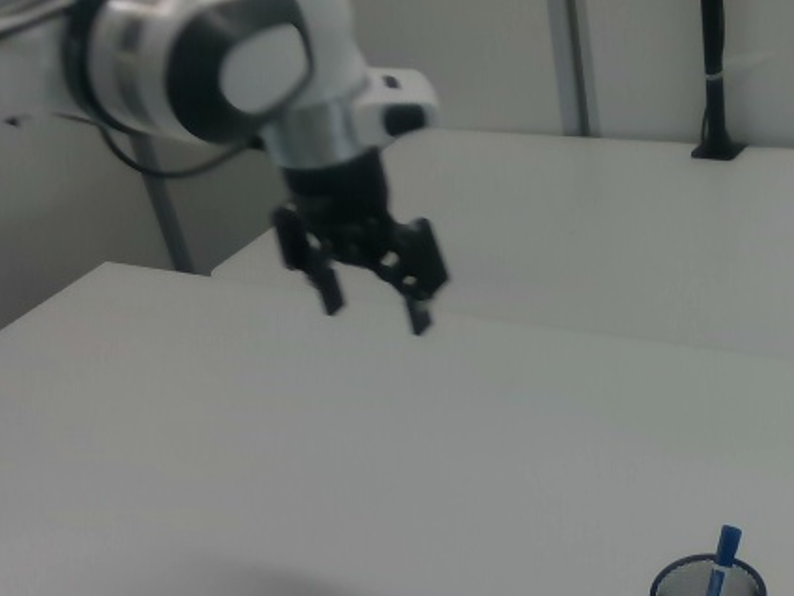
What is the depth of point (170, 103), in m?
0.696
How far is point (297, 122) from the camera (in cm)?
79.7
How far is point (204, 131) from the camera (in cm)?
71.5
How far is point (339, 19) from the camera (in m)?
0.778
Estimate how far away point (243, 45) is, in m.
0.700
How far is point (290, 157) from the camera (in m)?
0.819
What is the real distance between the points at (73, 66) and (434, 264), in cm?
29.3
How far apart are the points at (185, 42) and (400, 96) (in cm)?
17.7
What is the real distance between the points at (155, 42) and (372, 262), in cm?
25.2
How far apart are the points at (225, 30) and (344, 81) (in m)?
0.118
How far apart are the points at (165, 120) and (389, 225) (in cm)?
21.1
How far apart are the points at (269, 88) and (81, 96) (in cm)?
12.8
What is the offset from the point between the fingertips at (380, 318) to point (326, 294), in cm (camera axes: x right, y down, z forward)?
-4.6, -2.1, -0.1
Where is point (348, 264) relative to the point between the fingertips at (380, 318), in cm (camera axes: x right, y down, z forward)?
-1.9, -4.1, -4.4
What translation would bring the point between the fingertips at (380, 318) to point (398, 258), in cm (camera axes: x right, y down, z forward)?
2.2, -4.5, -4.8
